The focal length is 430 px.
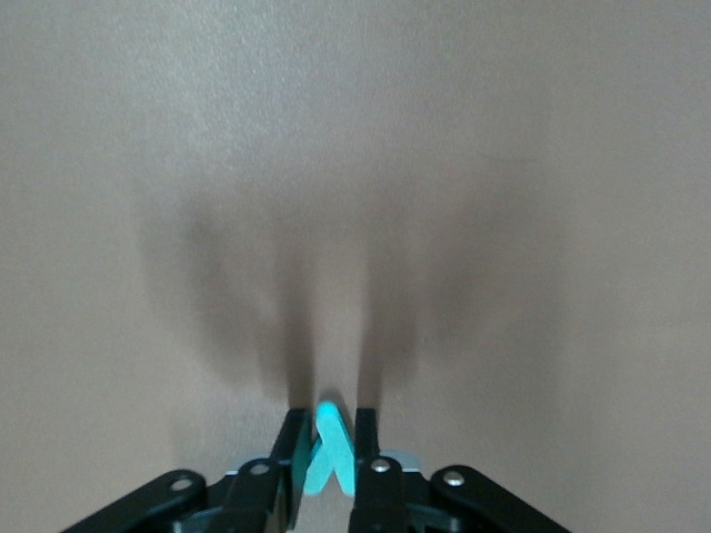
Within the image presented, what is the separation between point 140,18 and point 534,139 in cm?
13.2

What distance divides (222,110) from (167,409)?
10.5 cm

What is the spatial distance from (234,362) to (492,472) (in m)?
0.110

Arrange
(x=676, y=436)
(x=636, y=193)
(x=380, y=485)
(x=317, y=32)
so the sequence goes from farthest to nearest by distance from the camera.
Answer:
1. (x=676, y=436)
2. (x=636, y=193)
3. (x=317, y=32)
4. (x=380, y=485)

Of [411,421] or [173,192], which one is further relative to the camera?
[411,421]

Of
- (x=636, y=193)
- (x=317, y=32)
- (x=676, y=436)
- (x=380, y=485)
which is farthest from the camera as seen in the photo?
(x=676, y=436)

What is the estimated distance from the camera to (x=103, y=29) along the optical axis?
0.128 metres

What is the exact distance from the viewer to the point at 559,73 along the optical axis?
14.4cm

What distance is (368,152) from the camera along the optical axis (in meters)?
0.143

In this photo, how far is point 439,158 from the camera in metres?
0.146

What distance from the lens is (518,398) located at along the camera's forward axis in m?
0.166

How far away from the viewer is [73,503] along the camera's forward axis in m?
0.157

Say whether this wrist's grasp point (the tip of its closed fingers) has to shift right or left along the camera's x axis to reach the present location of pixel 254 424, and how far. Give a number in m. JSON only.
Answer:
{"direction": "left", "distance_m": 0.028}

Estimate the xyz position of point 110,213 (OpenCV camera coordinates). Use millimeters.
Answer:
(-81, -19, 139)

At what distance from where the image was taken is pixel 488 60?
141 mm

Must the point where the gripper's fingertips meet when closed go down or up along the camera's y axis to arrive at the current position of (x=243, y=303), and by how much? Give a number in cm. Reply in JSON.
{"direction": "up", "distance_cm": 5.1}

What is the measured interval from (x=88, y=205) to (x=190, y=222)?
0.032m

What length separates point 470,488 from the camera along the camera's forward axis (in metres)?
0.105

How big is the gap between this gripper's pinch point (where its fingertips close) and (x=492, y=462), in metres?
0.065

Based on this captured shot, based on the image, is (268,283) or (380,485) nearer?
(380,485)

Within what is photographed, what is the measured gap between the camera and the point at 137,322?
0.146 meters

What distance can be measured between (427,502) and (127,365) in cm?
10.9

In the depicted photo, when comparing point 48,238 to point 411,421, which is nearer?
point 48,238

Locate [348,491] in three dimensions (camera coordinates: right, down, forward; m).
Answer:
(-0.004, 0.082, 0.159)

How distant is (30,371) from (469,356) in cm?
15.4

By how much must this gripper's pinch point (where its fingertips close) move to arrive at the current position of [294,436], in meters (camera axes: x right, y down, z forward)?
(-0.011, -0.008, -0.024)

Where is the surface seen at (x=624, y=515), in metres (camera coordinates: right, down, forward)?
(0.113, 0.104, 0.181)
